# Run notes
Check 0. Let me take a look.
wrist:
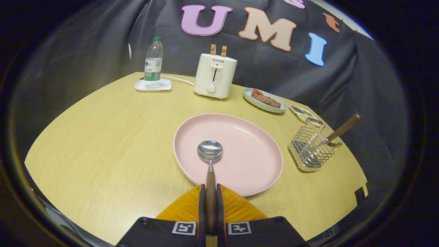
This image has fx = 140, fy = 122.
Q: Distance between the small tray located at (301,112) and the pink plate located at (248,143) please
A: They're about 48.6 cm apart.
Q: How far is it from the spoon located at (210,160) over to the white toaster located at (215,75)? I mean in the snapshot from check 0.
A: I'd say 30.9 cm.
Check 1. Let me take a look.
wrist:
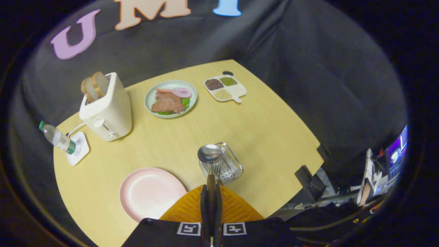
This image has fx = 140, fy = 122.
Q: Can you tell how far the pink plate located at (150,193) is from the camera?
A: 28.5 cm, roughly.
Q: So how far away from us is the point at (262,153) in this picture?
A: Roughly 42.0 cm from the viewpoint.
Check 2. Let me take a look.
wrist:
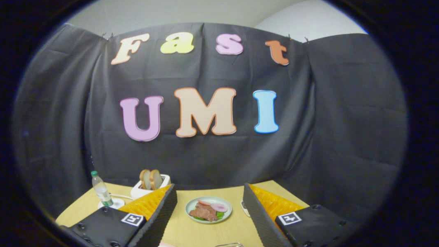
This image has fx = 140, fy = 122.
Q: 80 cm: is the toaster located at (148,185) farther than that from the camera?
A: no
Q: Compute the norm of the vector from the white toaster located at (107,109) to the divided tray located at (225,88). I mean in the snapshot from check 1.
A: Just about 45.2 cm.
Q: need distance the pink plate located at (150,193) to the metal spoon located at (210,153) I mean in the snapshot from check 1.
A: It comes to 24.0 cm.
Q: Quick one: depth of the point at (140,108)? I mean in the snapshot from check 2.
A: Somewhere near 73.3 cm.
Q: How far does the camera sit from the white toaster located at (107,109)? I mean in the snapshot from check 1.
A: About 26.0 cm.
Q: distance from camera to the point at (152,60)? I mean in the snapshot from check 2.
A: 76.0 cm, roughly.
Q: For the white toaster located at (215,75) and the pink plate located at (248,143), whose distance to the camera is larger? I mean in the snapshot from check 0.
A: The white toaster is the more distant one.
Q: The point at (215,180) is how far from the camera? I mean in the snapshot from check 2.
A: 78.7 cm from the camera.
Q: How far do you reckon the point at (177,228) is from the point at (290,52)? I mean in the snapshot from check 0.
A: The distance is about 101.3 cm.
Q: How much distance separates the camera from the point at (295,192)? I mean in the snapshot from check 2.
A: It's about 84.1 cm away.
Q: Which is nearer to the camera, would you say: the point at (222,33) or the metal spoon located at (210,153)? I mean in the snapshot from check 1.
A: Pretty sure it's the metal spoon located at (210,153).
